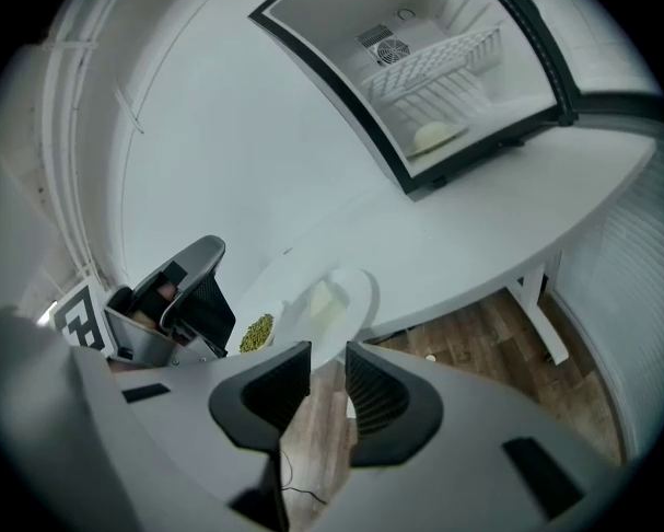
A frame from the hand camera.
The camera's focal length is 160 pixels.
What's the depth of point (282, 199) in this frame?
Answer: 0.696 metres
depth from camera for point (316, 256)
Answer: 0.430 metres
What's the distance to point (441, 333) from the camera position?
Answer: 0.753 metres
